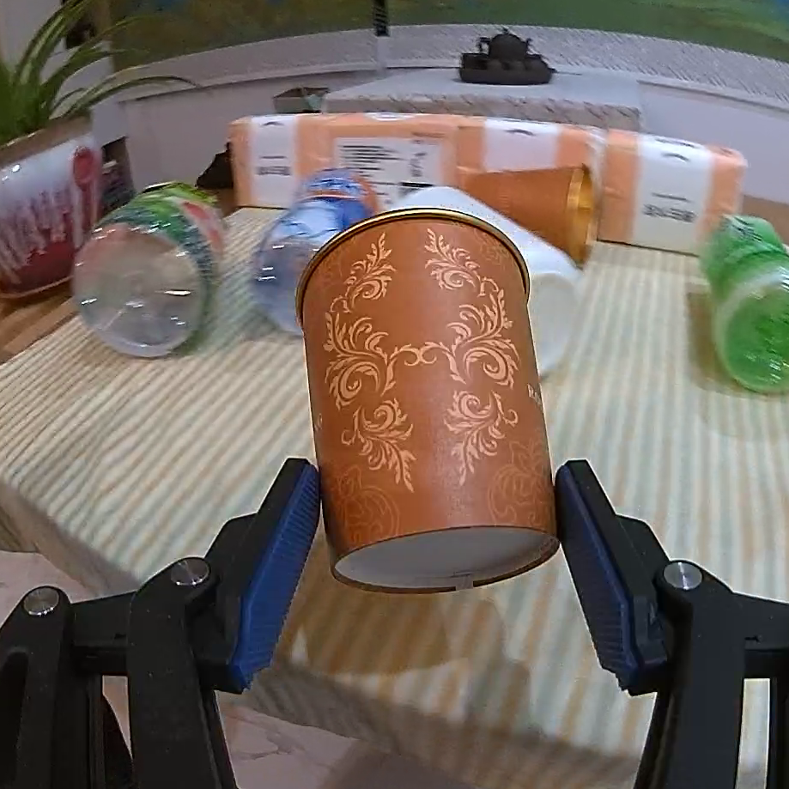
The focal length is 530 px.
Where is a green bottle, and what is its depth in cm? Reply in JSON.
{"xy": [773, 320], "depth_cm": 22.1}
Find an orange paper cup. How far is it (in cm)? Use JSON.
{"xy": [549, 200], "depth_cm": 33.0}
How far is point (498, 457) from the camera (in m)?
0.10
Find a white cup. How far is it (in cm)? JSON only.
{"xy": [553, 293], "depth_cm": 22.7}
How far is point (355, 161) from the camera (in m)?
0.43
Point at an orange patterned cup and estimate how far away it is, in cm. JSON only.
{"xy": [424, 394], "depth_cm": 10.9}
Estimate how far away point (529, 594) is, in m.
0.16
